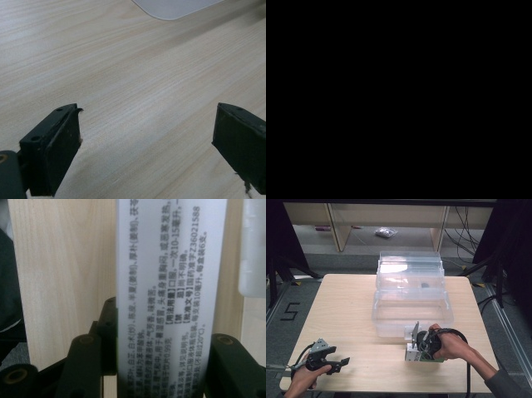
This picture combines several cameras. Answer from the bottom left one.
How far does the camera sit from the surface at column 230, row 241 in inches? ~7 inches
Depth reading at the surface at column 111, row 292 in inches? ~7 inches
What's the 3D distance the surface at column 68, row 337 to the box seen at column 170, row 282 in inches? ~6 inches
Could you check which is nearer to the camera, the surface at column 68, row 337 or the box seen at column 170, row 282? the box seen at column 170, row 282
